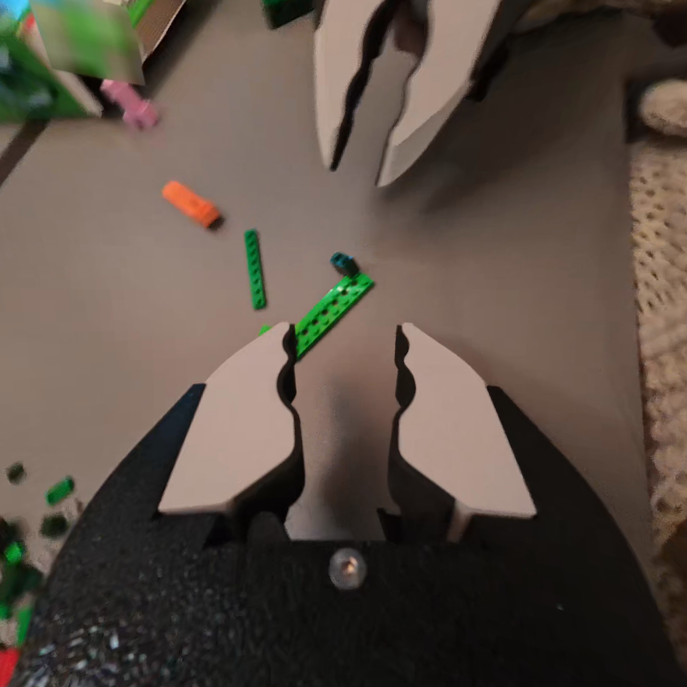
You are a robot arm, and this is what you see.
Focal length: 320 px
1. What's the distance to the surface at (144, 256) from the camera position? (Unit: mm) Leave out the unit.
246
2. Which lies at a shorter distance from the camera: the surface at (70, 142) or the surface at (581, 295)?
surface at (581, 295)
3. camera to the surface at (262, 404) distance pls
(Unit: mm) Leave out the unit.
85
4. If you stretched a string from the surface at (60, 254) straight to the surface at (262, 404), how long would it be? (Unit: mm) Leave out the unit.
306
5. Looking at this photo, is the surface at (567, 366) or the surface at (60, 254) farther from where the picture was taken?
surface at (60, 254)
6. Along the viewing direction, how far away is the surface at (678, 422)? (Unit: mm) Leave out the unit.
111
